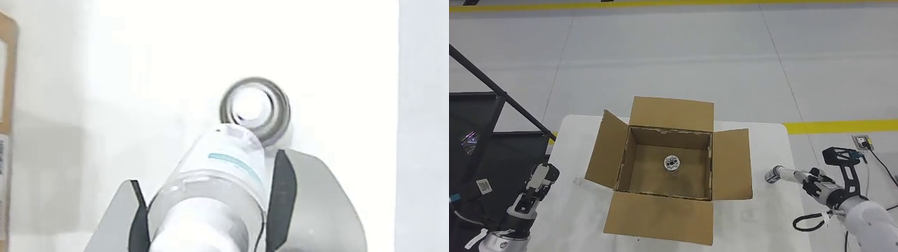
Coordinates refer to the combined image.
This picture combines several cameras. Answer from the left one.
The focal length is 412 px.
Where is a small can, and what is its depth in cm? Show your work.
Position in the image: (253, 110)
Opposite edges: (227, 90), (288, 124)
Span in pixels = √((288 - 227)² + (124 - 90)²) = 70 px
Real span ≈ 4.2 cm
Distance from the camera = focal length · real span / span in pixels = 412 · 4.2 / 70 = 24.7 cm
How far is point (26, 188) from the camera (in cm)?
38.8
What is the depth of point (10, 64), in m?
0.39
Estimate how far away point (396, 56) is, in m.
0.32
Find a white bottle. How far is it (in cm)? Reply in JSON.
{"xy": [200, 244], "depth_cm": 9.3}
